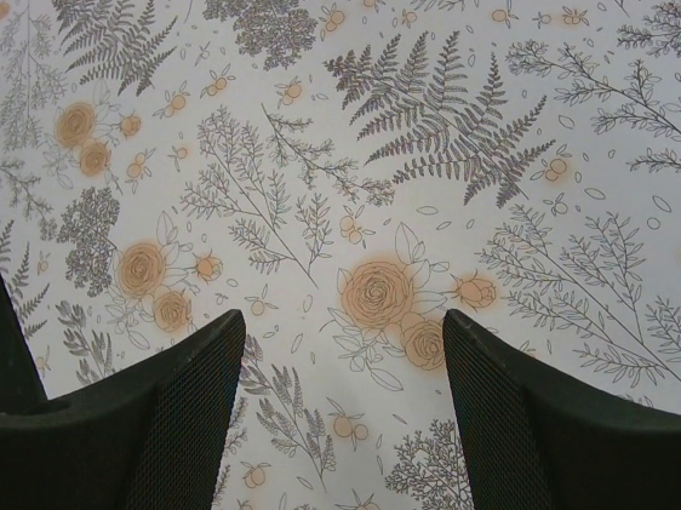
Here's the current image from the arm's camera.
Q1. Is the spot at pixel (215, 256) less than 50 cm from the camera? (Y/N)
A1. Y

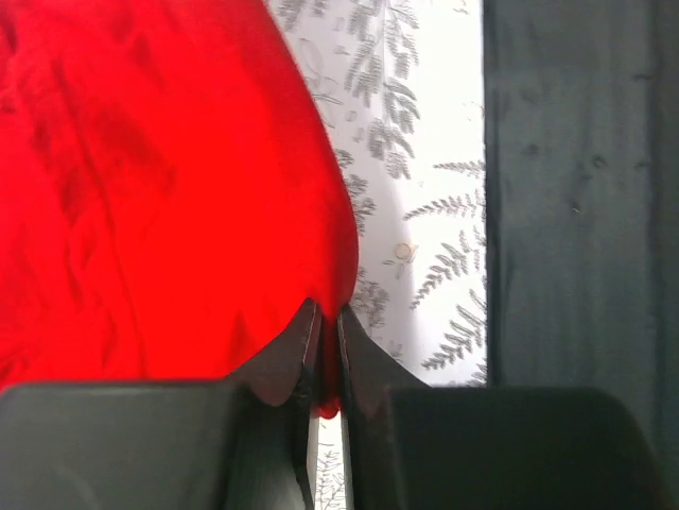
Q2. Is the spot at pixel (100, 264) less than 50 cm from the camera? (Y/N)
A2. Y

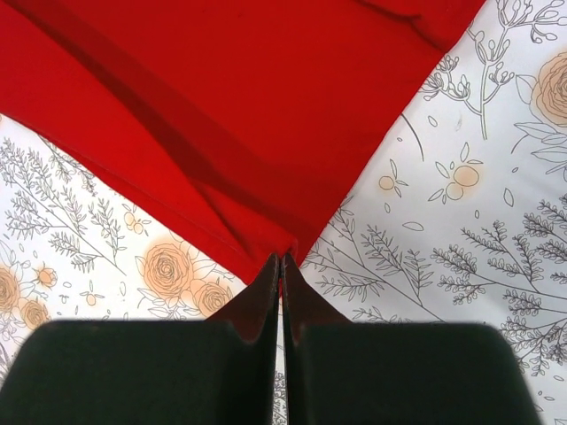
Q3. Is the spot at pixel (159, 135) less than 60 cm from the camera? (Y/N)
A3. Y

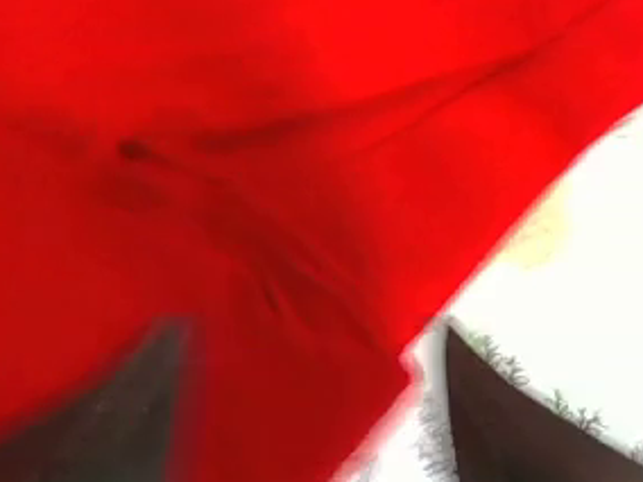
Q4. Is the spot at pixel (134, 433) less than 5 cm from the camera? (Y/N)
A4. N

